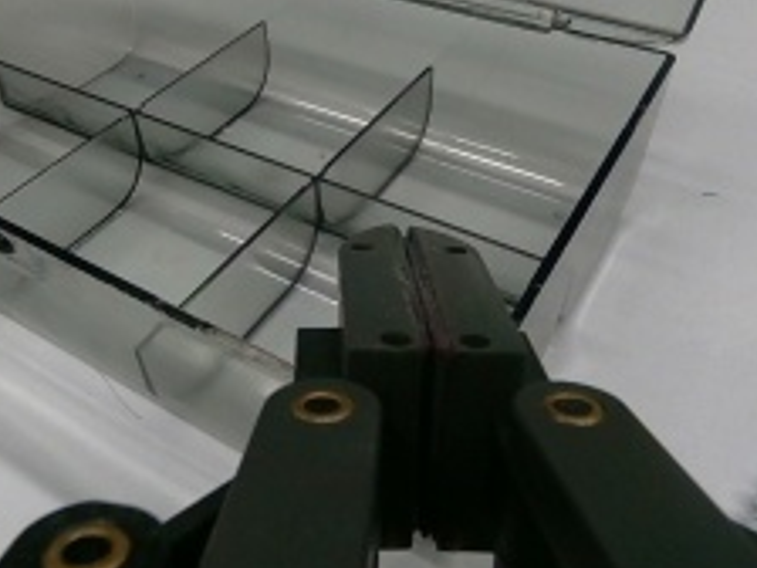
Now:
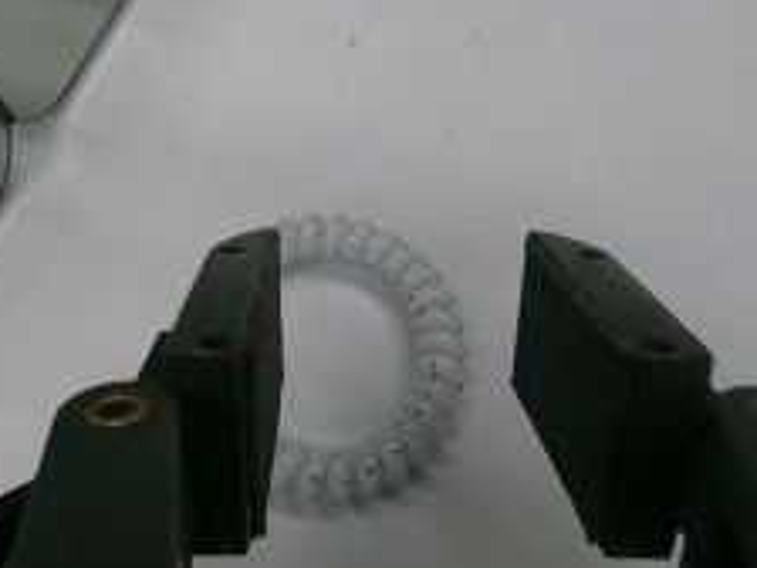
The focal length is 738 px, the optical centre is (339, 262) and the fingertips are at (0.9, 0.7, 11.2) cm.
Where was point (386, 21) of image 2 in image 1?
out of view
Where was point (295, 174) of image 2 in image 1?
out of view
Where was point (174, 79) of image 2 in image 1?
[669, 307]
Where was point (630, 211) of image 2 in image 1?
out of view
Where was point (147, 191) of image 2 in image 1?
[666, 401]
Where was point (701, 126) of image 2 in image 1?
out of view
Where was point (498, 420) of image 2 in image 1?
out of view
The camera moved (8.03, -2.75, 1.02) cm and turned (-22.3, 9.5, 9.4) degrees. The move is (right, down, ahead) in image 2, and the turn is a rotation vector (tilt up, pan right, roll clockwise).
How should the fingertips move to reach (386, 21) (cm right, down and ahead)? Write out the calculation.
Same point in image 1: out of view, so can't triangulate
Estimated depth ≈ 16.9 cm
Right of the camera = (x - centre x) * depth / focal length = (386 - 339) * 16.9 / 738 = 1.1 cm
Down from the camera = (y - centre y) * depth / focal length = (21 - 262) * 16.9 / 738 = -5.5 cm
Offset = (right, down, depth) - fingertips = (1.1, -5.5, 16.9) - (0.9, 0.7, 11.2) = (0.2, -6.2, 5.7) cm
Between the fingers? no
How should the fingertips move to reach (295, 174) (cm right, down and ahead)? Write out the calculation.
Same point in image 1: out of view, so can't triangulate
Estimated depth ≈ 15.2 cm
Right of the camera = (x - centre x) * depth / focal length = (295 - 339) * 15.2 / 738 = -0.9 cm
Down from the camera = (y - centre y) * depth / focal length = (174 - 262) * 15.2 / 738 = -1.8 cm
Offset = (right, down, depth) - fingertips = (-0.9, -1.8, 15.2) - (0.9, 0.7, 11.2) = (-1.8, -2.5, 4.0) cm
Between the fingers? no
